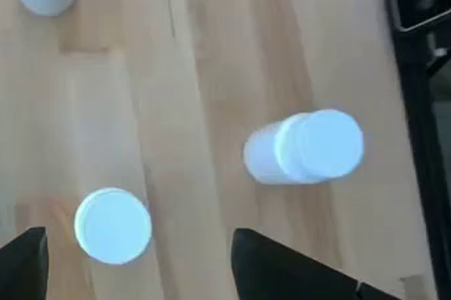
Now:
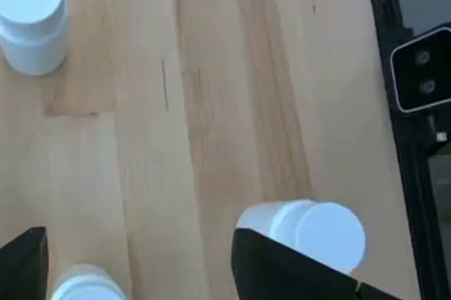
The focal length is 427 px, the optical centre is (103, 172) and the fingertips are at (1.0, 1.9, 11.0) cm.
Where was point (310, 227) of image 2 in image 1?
[311, 131]
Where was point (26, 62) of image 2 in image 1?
[40, 1]
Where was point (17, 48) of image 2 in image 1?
out of view
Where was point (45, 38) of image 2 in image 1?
out of view
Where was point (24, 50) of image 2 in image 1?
out of view
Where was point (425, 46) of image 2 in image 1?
out of view
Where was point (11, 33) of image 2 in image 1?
out of view
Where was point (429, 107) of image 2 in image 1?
[426, 23]
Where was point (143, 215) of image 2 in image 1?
[157, 143]
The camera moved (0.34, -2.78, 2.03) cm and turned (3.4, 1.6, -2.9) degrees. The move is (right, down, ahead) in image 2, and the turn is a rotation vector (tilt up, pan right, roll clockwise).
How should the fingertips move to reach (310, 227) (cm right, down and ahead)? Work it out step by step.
Same point in image 1: (311, 131)
Lens distortion: small
Without the rotation = (311, 131) rotated by (-3.4, -1.6, 2.9) degrees = (297, 167)
Shift in y = 167 − 227 = -60 px
Pixels from centre = 167 − 172 = -5 px
Depth = (focal length × move down − pixels from centre × move ahead) ÷ shift = (427 × (-2.78) − (-5) × 2.03) ÷ (-60) = (-1187.06 − (-10.15)) ÷ (-60) = -1176.91 ÷ (-60) = 19.6 cm
Right of the camera = (x − centre x) × depth ÷ focal length = (310 − 103) × 19.6 ÷ 427 = 9.5 cm
Down from the camera = (y − centre y) × depth ÷ focal length = (227 − 172) × 19.6 ÷ 427 = 2.5 cm
Offset = (right, down, depth) − fingertips = (9.5, 2.5, 19.6) − (1.0, 1.9, 11.0) = (8.5, 0.6, 8.6) cm
If I closed now, would that point be between the fingertips? no
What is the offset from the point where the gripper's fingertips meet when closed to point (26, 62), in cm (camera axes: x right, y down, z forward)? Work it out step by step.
Same point in image 1: (40, 1)
Lens distortion: small
Without the rotation = (40, 1) rotated by (-3.4, -1.6, 2.9) degrees = (37, 26)
Shift in y = 26 − 62 = -36 px
Pixels from centre = 26 − 172 = -146 px
Depth = (focal length × move down − pixels from centre × move ahead) ÷ shift = (427 × (-2.78) − (-146) × 2.03) ÷ (-36) = (-1187.06 − (-296.38)) ÷ (-36) = -890.68 ÷ (-36) = 24.7 cm
Right of the camera = (x − centre x) × depth ÷ focal length = (26 − 103) × 24.7 ÷ 427 = -4.5 cm
Down from the camera = (y − centre y) × depth ÷ focal length = (62 − 172) × 24.7 ÷ 427 = -6.4 cm
Offset = (right, down, depth) − fingertips = (-4.5, -6.4, 24.7) − (1.0, 1.9, 11.0) = (-5.5, -8.3, 13.7) cm
If I closed now, would that point be between the fingertips? no
